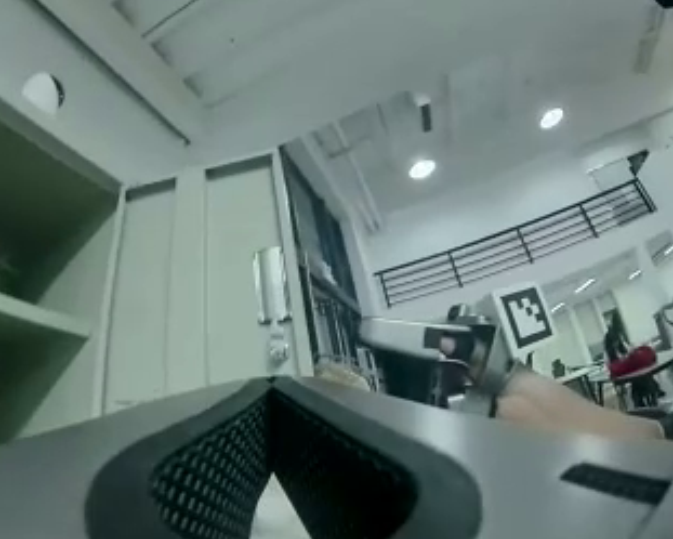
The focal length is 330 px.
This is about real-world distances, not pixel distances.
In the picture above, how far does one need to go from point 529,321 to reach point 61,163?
0.617 meters

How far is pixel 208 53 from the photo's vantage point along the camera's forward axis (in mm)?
1233

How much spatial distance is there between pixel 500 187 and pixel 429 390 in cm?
739.6

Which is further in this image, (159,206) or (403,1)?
(403,1)

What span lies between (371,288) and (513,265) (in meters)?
2.879

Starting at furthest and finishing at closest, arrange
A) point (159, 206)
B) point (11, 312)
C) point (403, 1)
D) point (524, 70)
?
point (524, 70) > point (403, 1) > point (159, 206) > point (11, 312)

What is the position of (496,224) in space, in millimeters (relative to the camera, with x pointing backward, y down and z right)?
(-6615, -857, 3294)

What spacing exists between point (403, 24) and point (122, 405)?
175.7 cm

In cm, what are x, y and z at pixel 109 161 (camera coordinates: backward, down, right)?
(-41.7, -16.8, -35.5)

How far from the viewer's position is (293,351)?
34.9 cm

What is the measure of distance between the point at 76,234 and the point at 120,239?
153 millimetres

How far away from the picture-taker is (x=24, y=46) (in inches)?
23.66

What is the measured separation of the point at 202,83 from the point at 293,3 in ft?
1.959

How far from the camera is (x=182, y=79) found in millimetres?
1313

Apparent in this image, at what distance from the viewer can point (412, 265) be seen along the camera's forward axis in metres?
7.003

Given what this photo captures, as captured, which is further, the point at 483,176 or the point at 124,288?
the point at 483,176

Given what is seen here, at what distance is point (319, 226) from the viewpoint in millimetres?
5524

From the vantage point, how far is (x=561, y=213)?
20.069 ft

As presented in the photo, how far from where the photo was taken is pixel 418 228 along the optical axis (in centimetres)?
706.9

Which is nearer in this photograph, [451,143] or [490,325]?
[490,325]

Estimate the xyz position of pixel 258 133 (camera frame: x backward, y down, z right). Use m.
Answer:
(-1.426, -0.645, -0.352)

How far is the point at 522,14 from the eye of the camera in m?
1.289

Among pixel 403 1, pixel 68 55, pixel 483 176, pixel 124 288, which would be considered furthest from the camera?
pixel 483 176
